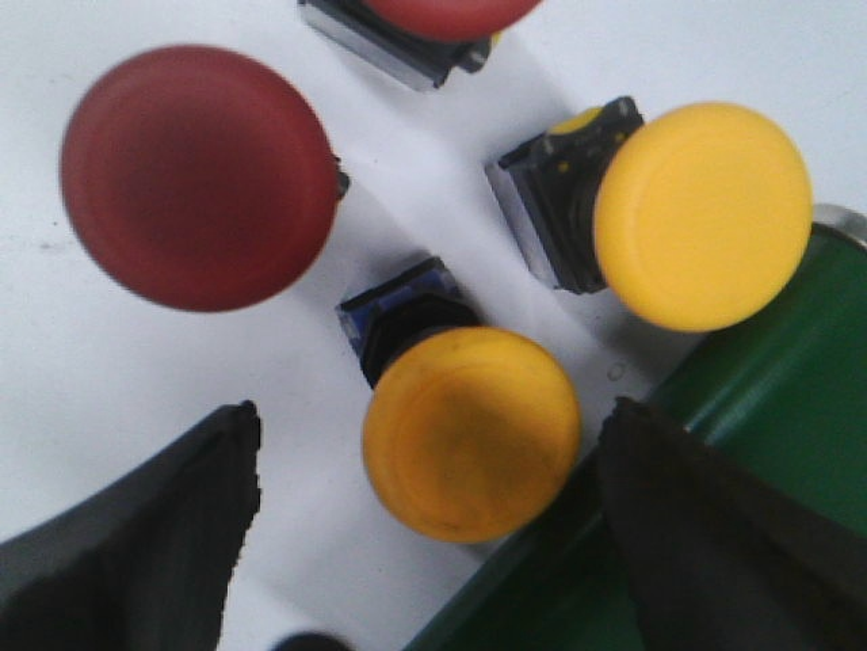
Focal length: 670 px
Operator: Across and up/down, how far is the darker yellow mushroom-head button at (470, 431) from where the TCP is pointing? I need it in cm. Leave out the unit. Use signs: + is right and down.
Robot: [0.6, -1.2]
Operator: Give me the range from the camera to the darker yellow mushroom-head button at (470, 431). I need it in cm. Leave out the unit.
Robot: 11.2
